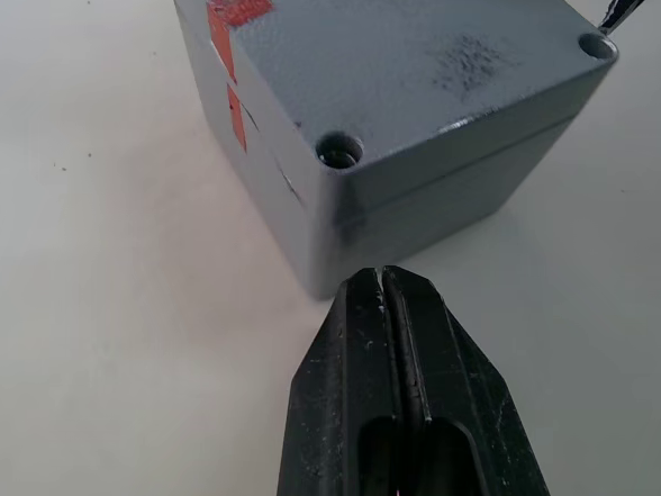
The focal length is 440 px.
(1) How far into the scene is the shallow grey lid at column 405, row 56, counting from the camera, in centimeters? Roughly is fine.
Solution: 9cm.
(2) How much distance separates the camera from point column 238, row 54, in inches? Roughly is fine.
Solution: 4in.
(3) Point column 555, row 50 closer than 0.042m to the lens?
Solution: No.
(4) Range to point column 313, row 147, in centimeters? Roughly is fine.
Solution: 8cm.
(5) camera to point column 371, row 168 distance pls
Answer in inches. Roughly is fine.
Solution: 3in.
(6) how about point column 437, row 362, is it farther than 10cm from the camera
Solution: No.
